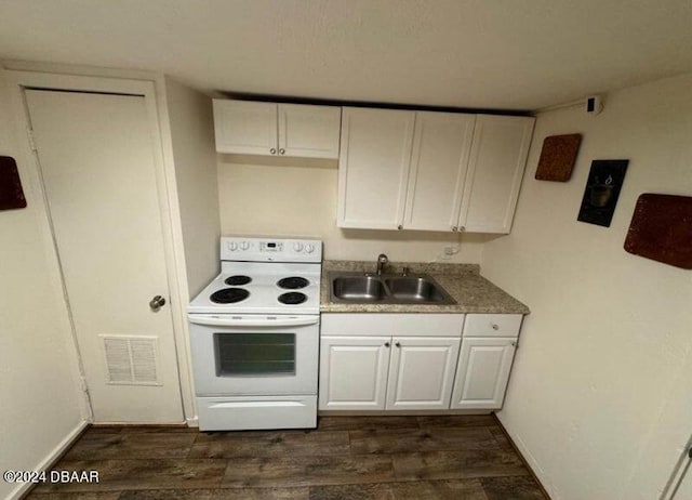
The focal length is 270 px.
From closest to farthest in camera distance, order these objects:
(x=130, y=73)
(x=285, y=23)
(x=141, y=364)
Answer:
1. (x=285, y=23)
2. (x=130, y=73)
3. (x=141, y=364)

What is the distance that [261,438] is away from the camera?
5.94 ft

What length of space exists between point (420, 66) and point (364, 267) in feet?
4.95

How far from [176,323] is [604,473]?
2.38 metres

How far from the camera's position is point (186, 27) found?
0.89 m

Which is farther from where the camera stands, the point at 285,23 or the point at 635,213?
the point at 635,213

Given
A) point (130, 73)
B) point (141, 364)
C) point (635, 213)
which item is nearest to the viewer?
point (635, 213)

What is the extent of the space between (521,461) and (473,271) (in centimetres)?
134

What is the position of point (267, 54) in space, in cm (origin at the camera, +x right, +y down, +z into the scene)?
(-32, -80, 110)

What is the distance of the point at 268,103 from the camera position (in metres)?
1.70

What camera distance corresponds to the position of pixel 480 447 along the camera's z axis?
1.82m

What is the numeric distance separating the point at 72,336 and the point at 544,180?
308 centimetres

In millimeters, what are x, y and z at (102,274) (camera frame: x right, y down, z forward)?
(-1444, 144, 1589)

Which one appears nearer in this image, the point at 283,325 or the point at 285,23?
the point at 285,23

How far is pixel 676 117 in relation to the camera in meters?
1.05

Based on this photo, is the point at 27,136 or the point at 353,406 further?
the point at 353,406

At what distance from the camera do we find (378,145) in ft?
5.95

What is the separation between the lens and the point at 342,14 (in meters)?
0.79

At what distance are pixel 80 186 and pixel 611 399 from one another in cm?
285

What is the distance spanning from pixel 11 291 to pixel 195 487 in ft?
4.63

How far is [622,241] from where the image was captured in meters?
1.20

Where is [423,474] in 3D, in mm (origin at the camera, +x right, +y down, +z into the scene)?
(472, 1371, 1639)

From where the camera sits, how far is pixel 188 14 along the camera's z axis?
0.81m
